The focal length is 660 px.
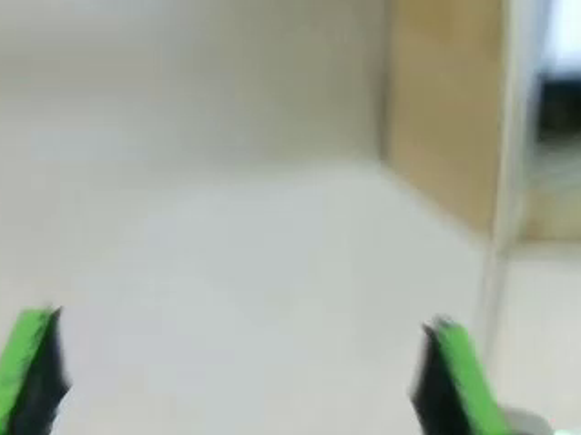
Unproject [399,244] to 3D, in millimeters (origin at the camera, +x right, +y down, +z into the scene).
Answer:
(71, 18, 428)

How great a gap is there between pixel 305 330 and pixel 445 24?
22.2 centimetres

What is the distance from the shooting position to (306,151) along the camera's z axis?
14.41 inches

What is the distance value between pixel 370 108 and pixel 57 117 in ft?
0.56

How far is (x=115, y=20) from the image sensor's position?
0.952ft

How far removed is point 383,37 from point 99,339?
0.23 meters

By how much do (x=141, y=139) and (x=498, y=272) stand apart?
294mm

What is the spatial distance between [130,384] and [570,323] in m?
0.39

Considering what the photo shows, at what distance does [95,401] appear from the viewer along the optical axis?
1.273ft

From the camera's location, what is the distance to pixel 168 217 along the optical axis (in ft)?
1.15

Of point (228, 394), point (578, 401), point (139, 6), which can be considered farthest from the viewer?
point (578, 401)

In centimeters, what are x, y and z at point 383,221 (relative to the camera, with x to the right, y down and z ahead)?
(5.8, 0.3, 41.2)

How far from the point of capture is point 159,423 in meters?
0.42

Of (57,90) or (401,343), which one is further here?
(401,343)

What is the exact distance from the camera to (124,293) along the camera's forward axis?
1.183 feet

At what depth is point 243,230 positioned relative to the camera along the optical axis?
37.3 cm

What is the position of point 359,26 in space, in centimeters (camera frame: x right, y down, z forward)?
(3.8, -10.1, 34.2)

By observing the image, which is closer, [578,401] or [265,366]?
[265,366]

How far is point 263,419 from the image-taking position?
1.493ft

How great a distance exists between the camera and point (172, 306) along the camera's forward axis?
0.38 m

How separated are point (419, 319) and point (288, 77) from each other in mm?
218

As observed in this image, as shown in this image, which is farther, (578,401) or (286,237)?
(578,401)

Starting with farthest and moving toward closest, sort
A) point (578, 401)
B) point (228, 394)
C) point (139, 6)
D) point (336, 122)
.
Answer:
1. point (578, 401)
2. point (228, 394)
3. point (336, 122)
4. point (139, 6)
